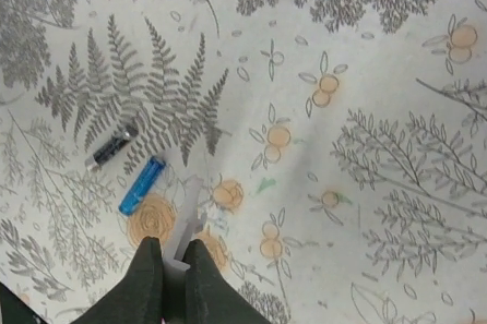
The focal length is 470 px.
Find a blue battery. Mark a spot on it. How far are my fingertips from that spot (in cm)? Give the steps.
Where the fingertips would meet: at (175, 250), depth ≈ 14.9 cm
Blue battery: at (155, 165), depth ≈ 28.8 cm
Ahead = object depth - fingertip depth = 28.8 - 14.9 = 13.9 cm
Right of the fingertips ≈ -1.3 cm
Down from the fingertips ≈ -3.4 cm
Total distance = sqrt(ahead^2 + right^2 + down^2) = sqrt(13.9^2 + (-1.3)^2 + (-3.4)^2) = 14.4 cm
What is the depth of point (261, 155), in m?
0.260
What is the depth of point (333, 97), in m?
0.238
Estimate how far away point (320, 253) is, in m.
0.245
